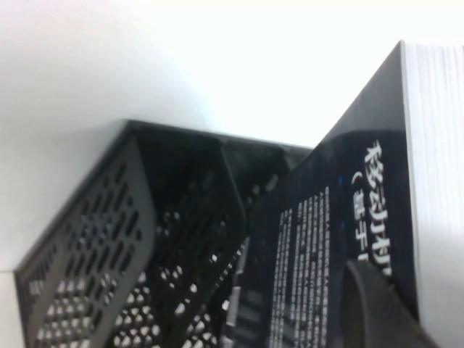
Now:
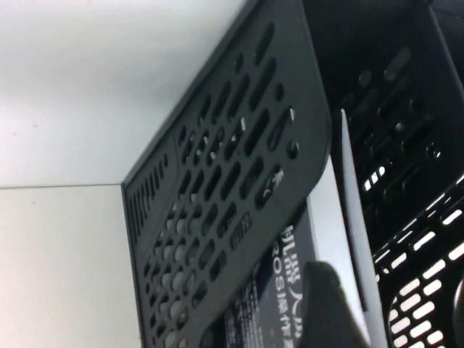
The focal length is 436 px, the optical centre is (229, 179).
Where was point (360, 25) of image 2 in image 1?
[182, 156]
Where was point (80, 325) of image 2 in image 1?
out of view
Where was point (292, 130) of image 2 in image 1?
[139, 224]
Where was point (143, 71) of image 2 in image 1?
[39, 186]
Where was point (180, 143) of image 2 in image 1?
[66, 235]
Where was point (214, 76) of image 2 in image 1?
[90, 188]
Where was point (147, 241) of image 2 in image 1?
[38, 317]
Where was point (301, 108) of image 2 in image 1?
[143, 211]
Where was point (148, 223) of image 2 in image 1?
[39, 301]
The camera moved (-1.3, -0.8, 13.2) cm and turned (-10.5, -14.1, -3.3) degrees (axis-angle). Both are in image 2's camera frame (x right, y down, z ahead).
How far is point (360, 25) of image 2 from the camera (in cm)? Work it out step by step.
In image 1: (182, 156)
Lens distortion: small
Corrected for the turn = (182, 156) rotated by (10.5, 14.1, 3.3) degrees = (294, 74)
Parallax in x = 294 - 360 = -66 px
Pixels from centre = 294 - 229 = 65 px
Depth = (focal length * move right - pixels from centre * move ahead) / parallax = (436 * (-1.3) - 65 * 13.2) / (-66) = (-566.8 - 858) / (-66) = -1424.8 / (-66) = 21.6 cm
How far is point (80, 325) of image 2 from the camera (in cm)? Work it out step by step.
In image 1: out of view, so can't triangulate
Depth by eye: about 37.0 cm
